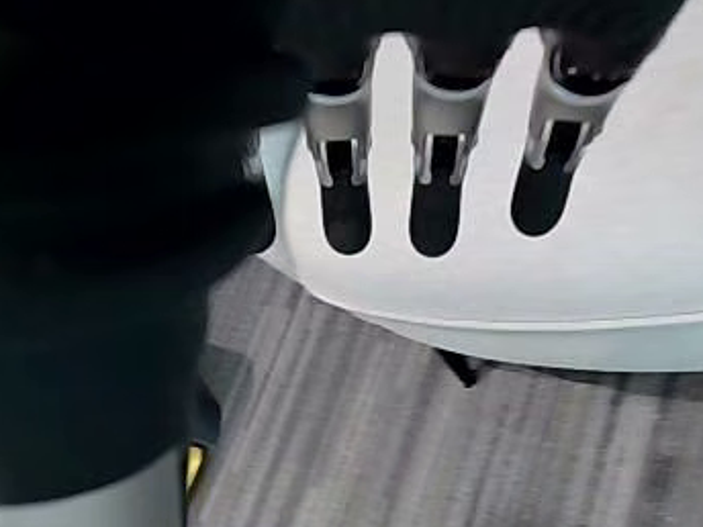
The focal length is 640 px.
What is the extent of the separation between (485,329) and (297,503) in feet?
1.716

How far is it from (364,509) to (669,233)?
560 millimetres

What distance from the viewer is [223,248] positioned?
0.204 feet

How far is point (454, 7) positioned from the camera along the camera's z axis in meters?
0.078

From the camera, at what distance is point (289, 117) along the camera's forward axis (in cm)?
7.3

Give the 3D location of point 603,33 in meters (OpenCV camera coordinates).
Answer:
(0.030, -0.027, 0.086)

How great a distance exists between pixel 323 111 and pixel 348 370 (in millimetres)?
773

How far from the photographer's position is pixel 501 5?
7.9cm

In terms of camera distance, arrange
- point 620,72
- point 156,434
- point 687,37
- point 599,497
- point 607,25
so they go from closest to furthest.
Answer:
point 156,434 → point 607,25 → point 620,72 → point 687,37 → point 599,497

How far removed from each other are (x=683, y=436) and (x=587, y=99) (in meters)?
0.595

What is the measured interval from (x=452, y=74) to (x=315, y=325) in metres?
0.845

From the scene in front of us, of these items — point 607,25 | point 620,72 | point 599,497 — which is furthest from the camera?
point 599,497

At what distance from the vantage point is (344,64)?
11.8cm

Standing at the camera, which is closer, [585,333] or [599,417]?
[585,333]

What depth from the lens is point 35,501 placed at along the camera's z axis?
0.171 ft

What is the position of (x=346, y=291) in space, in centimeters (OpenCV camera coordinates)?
(-0.4, 2.2, 49.4)

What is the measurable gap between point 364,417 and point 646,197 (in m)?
0.558

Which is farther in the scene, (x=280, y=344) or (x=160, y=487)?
(x=280, y=344)

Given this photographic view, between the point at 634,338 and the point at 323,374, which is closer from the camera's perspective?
the point at 634,338

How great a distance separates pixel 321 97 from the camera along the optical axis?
5.52 inches

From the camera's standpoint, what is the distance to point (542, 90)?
0.473 feet

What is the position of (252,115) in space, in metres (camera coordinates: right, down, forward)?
(-0.010, -0.014, 0.064)

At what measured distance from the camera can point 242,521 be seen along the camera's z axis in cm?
88.4
